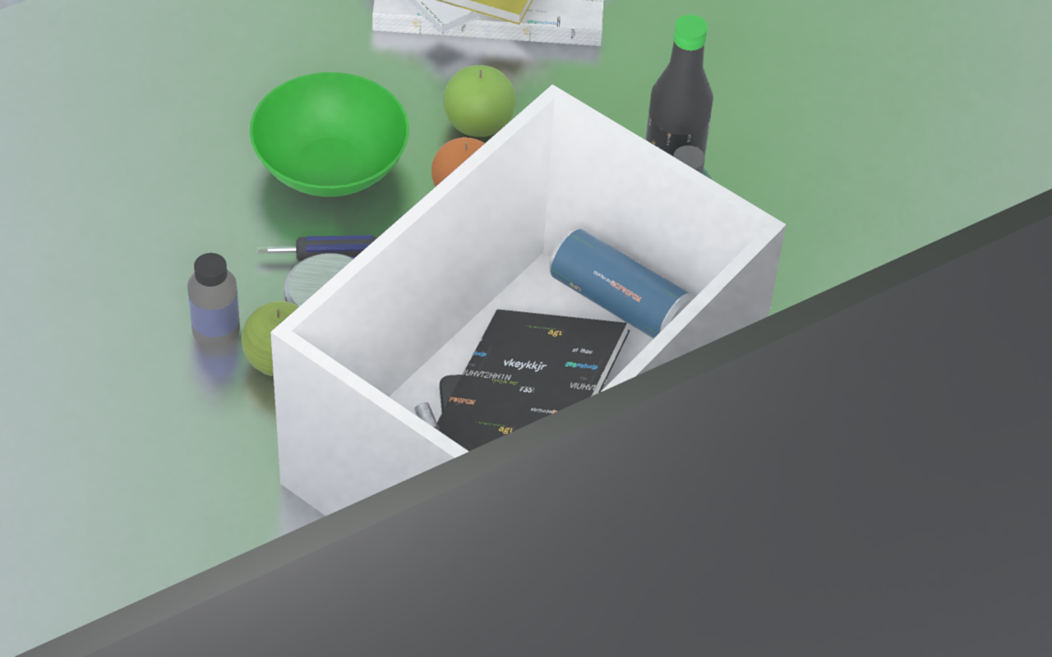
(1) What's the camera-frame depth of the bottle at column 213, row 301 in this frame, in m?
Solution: around 2.25 m
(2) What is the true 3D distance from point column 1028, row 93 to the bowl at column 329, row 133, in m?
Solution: around 0.73 m
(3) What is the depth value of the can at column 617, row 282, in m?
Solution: around 2.23 m
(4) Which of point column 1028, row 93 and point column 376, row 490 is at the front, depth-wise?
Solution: point column 376, row 490
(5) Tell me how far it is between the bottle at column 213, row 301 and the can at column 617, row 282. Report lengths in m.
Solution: around 0.37 m
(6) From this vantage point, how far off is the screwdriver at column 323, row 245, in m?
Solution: around 2.36 m
